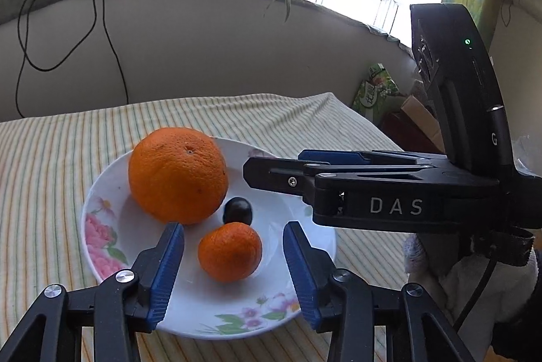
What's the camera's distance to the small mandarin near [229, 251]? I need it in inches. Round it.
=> approx. 5 inches
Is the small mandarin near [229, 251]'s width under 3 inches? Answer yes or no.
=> yes
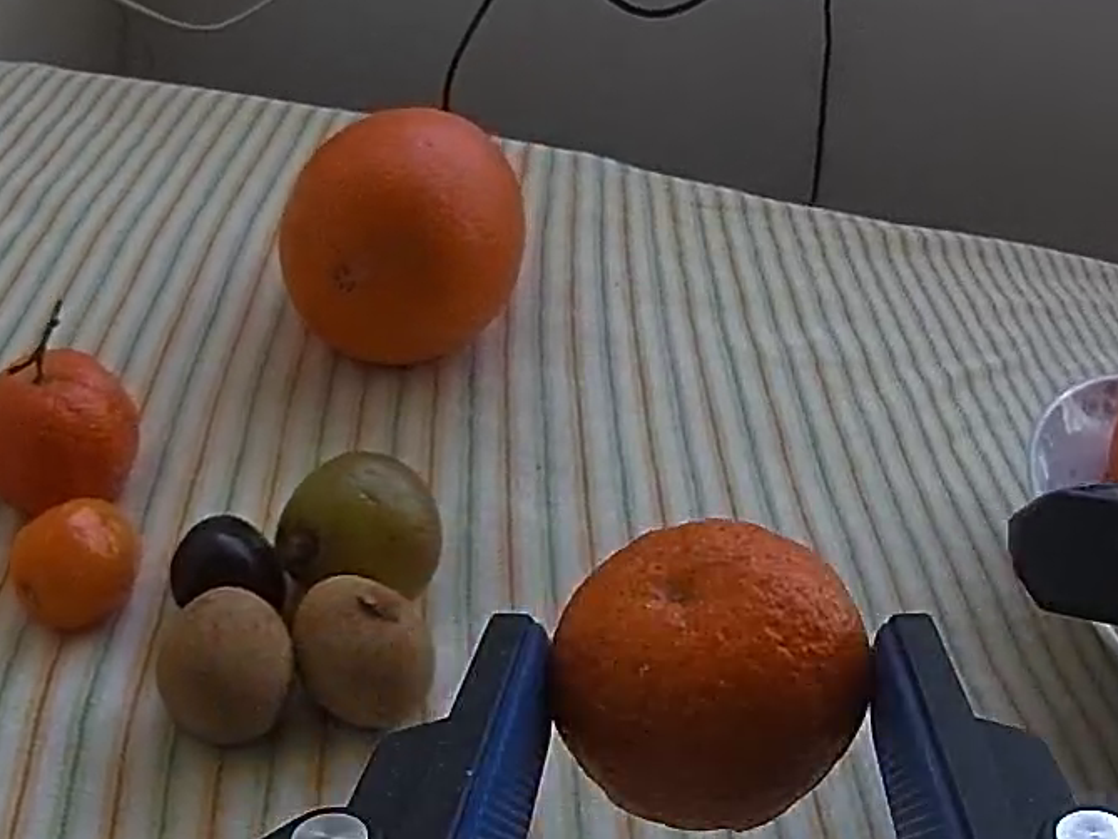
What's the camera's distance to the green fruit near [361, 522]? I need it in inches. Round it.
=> approx. 7 inches
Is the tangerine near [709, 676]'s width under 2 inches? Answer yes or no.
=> yes
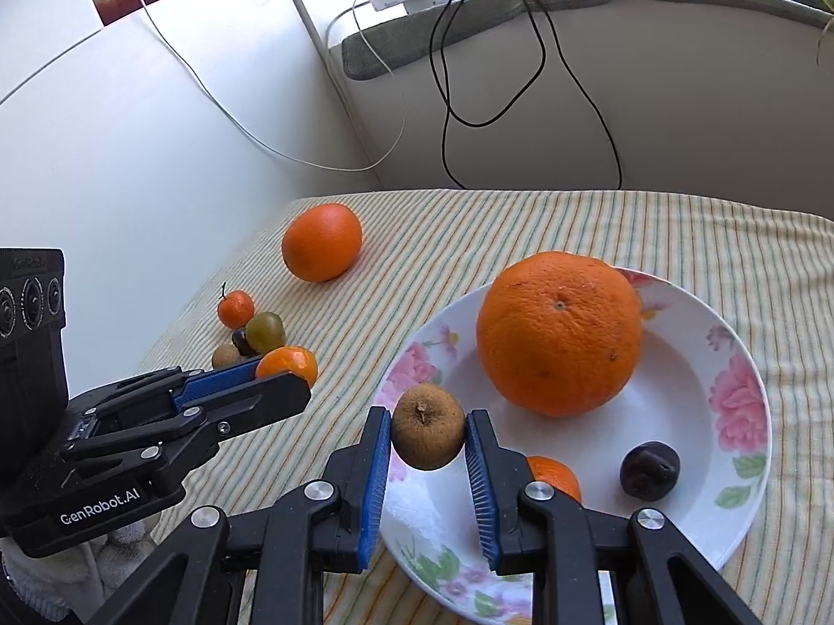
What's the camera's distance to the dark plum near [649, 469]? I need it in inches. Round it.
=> approx. 4 inches
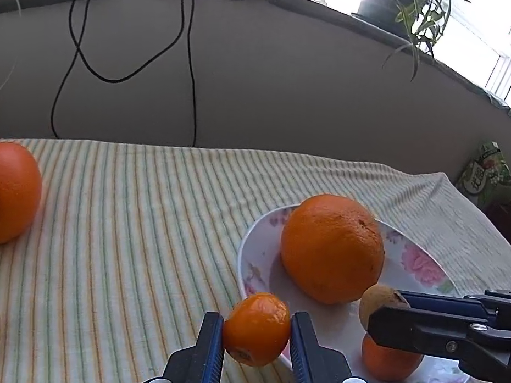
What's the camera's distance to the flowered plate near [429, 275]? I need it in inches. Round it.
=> approx. 10 inches
